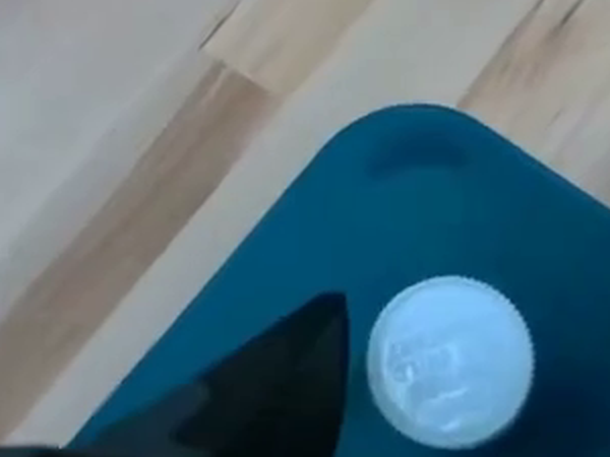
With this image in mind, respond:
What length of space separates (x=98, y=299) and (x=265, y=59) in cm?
8.6

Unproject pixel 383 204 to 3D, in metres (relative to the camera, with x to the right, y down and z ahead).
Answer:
(0.014, -0.004, 0.118)

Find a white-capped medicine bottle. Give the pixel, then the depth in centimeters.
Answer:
(450, 362), 9.9 centimeters

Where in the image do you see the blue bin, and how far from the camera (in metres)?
[438,179], 0.116 metres

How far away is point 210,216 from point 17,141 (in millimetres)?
76

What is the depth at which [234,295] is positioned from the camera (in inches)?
4.59

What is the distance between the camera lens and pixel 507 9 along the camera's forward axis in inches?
7.40

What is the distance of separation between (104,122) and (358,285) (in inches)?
5.14

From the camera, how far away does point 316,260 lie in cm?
11.9

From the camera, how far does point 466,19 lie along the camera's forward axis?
7.52 inches

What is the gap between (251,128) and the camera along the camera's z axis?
20.3cm

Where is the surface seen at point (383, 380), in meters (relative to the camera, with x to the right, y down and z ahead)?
(0.012, 0.023, 0.102)

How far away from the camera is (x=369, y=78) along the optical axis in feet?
0.64

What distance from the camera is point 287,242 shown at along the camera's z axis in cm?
11.7

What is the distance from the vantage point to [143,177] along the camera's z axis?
0.686 ft

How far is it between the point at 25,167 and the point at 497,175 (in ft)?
0.54

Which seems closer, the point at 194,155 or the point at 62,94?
the point at 194,155

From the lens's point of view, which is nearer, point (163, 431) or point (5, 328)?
point (163, 431)

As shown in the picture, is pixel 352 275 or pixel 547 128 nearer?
pixel 352 275
